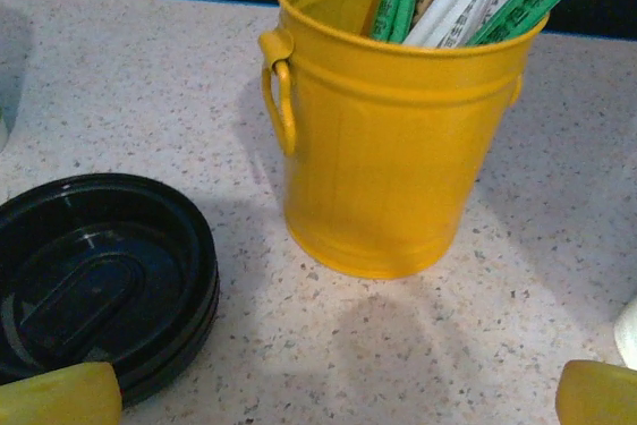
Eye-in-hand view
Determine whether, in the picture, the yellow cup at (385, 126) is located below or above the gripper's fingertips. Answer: above
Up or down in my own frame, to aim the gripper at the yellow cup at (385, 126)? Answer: up
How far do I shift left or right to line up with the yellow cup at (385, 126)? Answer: 1.6 cm to the right
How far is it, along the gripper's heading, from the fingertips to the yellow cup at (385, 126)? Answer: 7.4 cm
